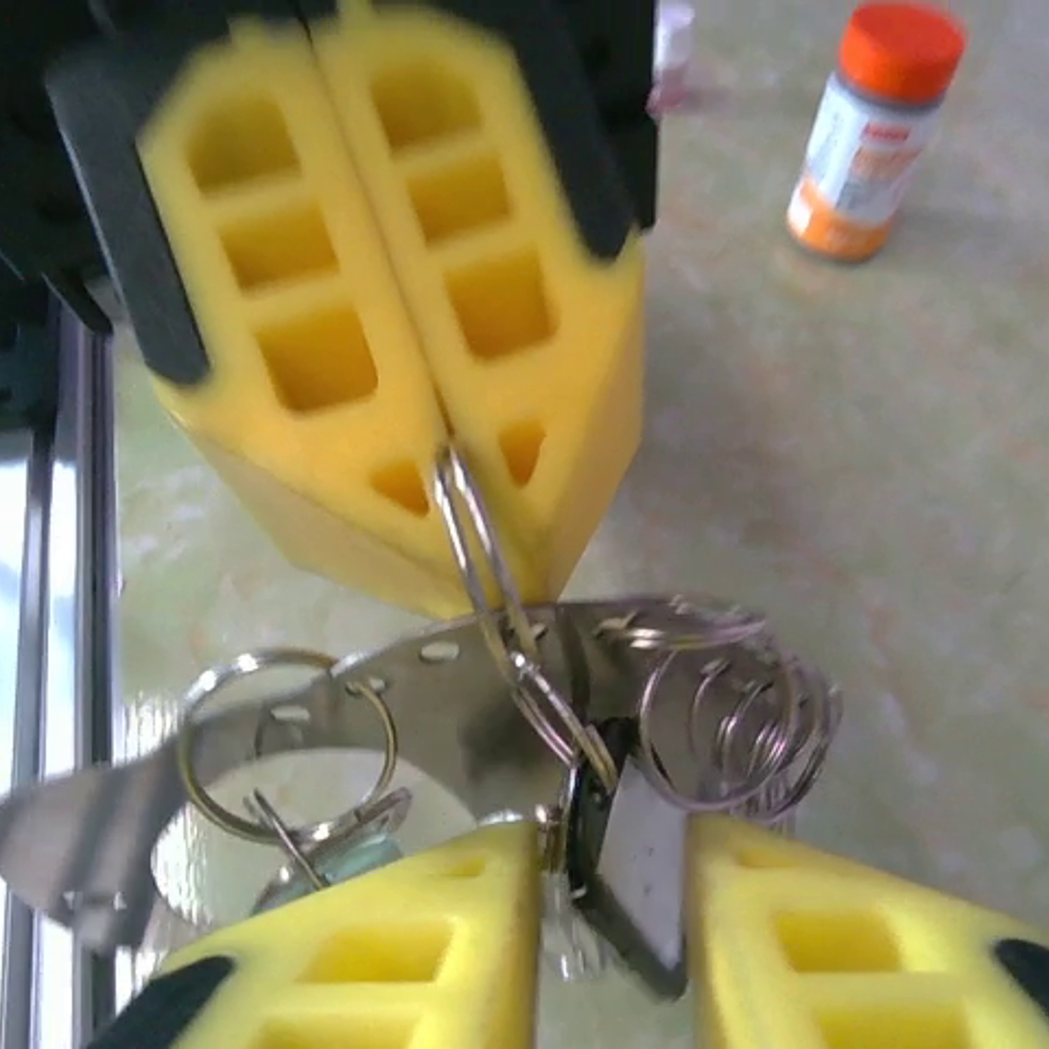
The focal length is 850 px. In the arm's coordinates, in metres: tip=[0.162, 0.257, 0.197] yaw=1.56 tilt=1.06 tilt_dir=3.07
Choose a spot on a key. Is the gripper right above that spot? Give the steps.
Key: at (626, 835)
Where the gripper would land: (612, 859)
Error right in the image ~ 0.002 m
Error up in the image ~ 0.002 m
Image right, in the arm's axes = (cos(yaw), sin(yaw)) = (cos(1.56), sin(1.56)) = (0.011, 1.000)
Image up, in the arm's axes = (-sin(yaw), cos(yaw)) = (-1.000, 0.011)
Move = error right * image right + error up * image up = 0.002 * (0.011, 1.000) + 0.002 * (-1.000, 0.011) = (-0.002, 0.002) m
New position = tip + move = (0.162, 0.257) + (-0.002, 0.002) = (0.160, 0.259) m
Distance to move = sqrt((-0.002)**2 + 0.002**2) = 0.003 m
Lined up (within 0.02 m)? 0.003 < 0.02, so yes
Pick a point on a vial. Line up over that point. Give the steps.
Vial: at (903, 49)
Where the gripper would land: (612, 859)
Error right in the image ~ 0.138 m
Error up in the image ~ 0.344 m
Image right, in the arm's axes = (cos(yaw), sin(yaw)) = (cos(1.56), sin(1.56)) = (0.011, 1.000)
Image up, in the arm's axes = (-sin(yaw), cos(yaw)) = (-1.000, 0.011)
Move = error right * image right + error up * image up = 0.138 * (0.011, 1.000) + 0.344 * (-1.000, 0.011) = (-0.342, 0.142) m
New position = tip + move = (0.162, 0.257) + (-0.342, 0.142) = (-0.180, 0.399) m
Distance to move = sqrt((-0.342)**2 + 0.142**2) = 0.370 m
Lined up to begin with (within 0.02 m)? 0.370 >= 0.02, so no
